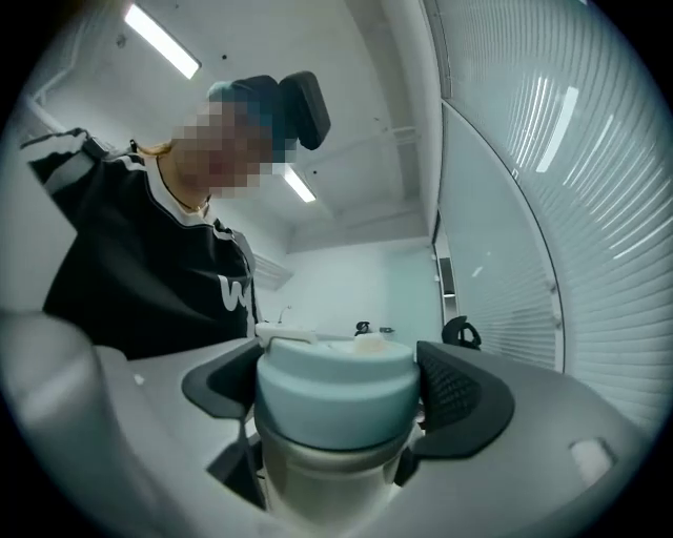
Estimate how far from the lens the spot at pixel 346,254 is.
3.01 meters.

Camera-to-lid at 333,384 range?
0.05 meters.

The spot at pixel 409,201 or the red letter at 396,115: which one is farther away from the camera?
I can't spot any red letter.

